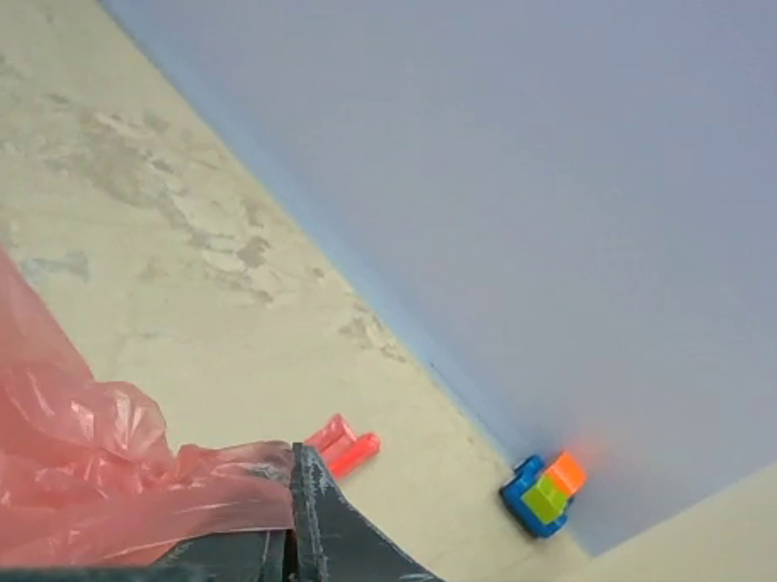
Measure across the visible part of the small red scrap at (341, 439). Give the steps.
Physical span ≈ 4.4 cm
Opposite edges: (328, 424), (361, 463)
Span in the image = √((361 − 328)² + (463 − 424)²) = 51 px
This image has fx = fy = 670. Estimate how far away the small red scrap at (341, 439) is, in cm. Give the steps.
Distance from the camera = focal length × physical span / span in the image = 670 × 4.4 / 51 = 57.8 cm
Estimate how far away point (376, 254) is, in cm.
69.6
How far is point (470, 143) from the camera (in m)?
0.59
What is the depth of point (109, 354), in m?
0.51
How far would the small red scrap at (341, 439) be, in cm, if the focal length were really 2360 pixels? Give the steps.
Distance from the camera = focal length × physical span / span in the image = 2360 × 4.4 / 51 = 203.6 cm
